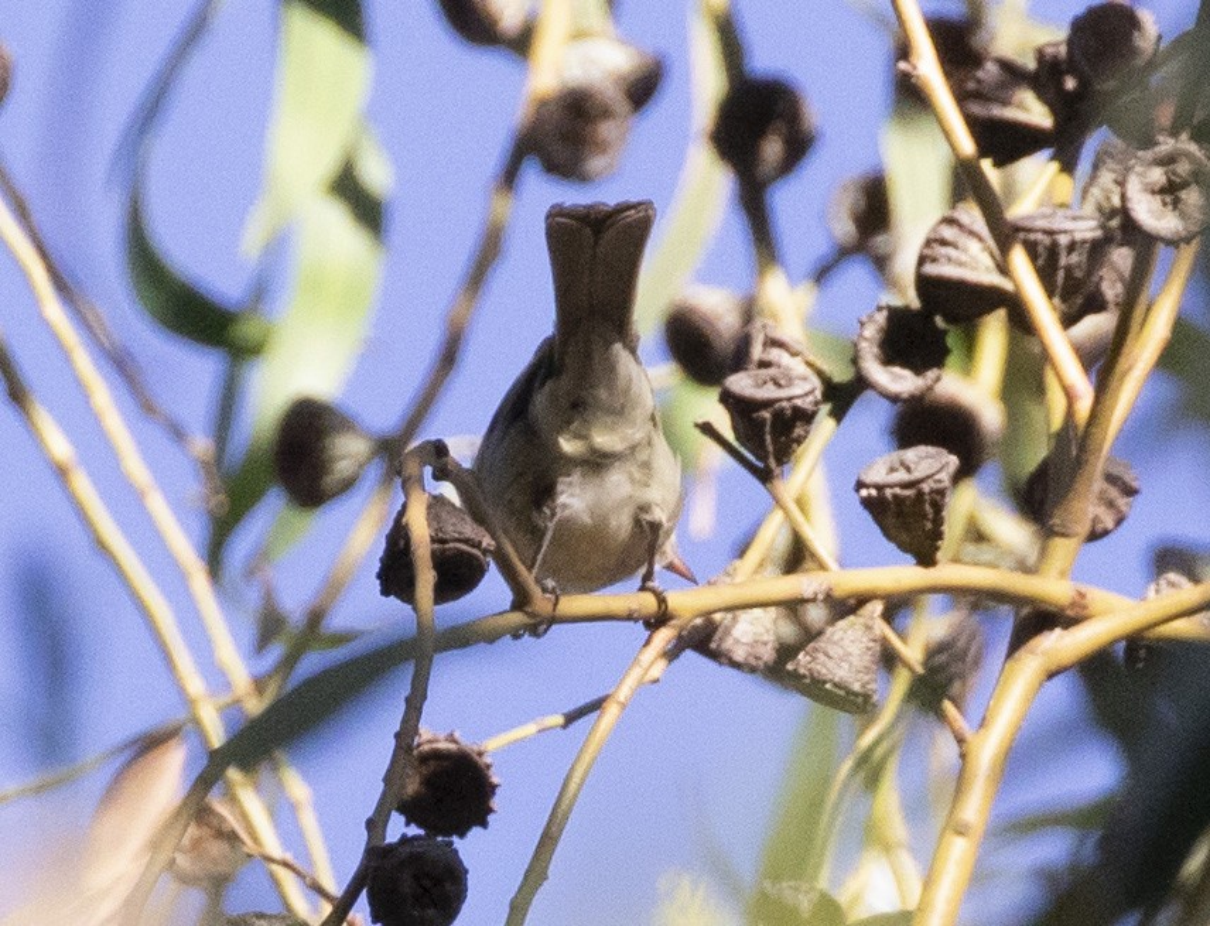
[INFO] nearer to lens (pixel x=359, y=212 / the dried seed pod near x=911, y=498): The dried seed pod near x=911, y=498
[INFO] range to the blurred leaf near x=317, y=315: 0.67 meters
[INFO] real distance the blurred leaf near x=317, y=315 to the dried seed pod near x=911, y=498: 0.20 meters
[INFO] pixel x=780, y=144 distance from viewpoint: 0.65 meters
[INFO] pixel x=1025, y=402–the thin twig near x=543, y=724 distance: 0.17 meters
